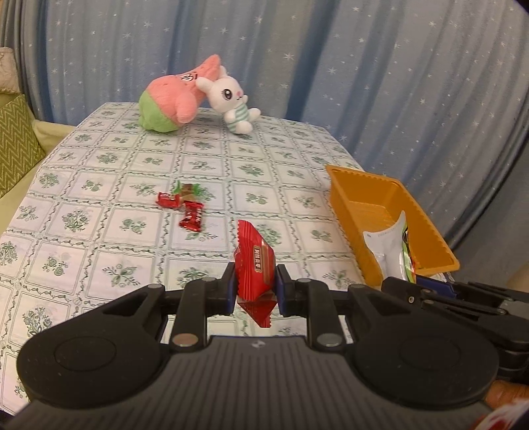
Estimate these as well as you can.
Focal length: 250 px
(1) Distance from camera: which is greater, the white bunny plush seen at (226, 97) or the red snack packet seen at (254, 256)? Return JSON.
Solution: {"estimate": "white bunny plush"}
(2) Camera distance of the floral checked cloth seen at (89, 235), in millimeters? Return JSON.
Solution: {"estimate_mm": 288}
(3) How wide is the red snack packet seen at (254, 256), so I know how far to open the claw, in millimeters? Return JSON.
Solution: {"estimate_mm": 23}
